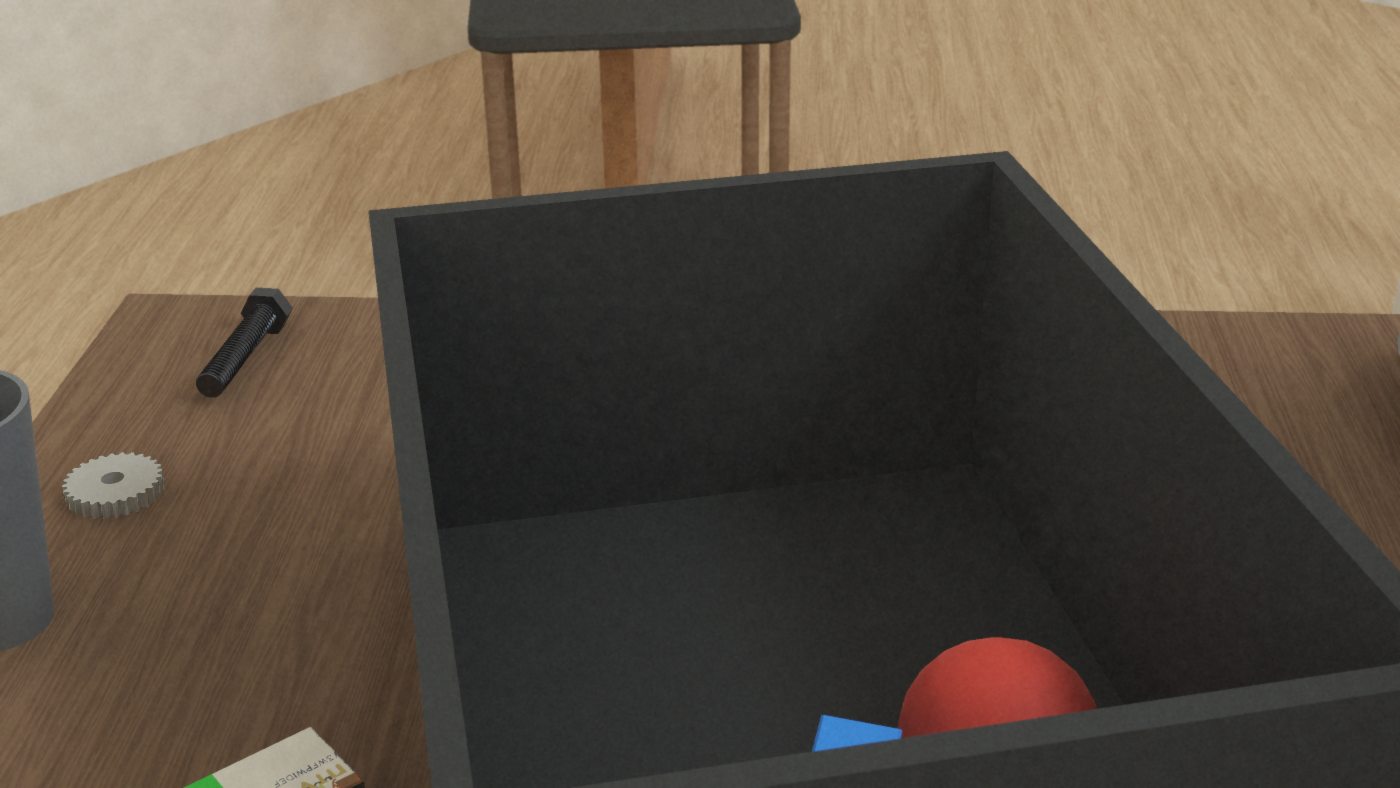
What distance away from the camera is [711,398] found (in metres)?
0.870

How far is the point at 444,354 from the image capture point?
829 mm

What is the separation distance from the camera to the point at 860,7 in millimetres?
3843

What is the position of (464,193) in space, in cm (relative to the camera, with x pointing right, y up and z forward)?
(-39.6, 33.7, 300.8)

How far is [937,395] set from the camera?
89.6 cm

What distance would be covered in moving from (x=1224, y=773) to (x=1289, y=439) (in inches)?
18.66

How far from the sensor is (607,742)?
0.738m

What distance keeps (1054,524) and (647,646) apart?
0.193 meters

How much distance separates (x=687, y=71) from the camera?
3511 millimetres

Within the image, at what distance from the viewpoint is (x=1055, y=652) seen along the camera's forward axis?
0.786 meters

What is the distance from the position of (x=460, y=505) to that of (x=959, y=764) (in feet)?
1.420

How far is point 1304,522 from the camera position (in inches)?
23.07

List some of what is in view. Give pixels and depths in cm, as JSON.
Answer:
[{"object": "bolt", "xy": [245, 338], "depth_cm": 101.7}]

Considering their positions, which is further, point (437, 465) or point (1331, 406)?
point (1331, 406)

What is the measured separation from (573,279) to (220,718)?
24.8 cm

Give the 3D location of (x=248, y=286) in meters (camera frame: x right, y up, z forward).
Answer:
(-0.685, 0.163, 2.715)

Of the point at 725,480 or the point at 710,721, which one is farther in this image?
the point at 725,480

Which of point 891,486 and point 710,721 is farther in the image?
point 891,486
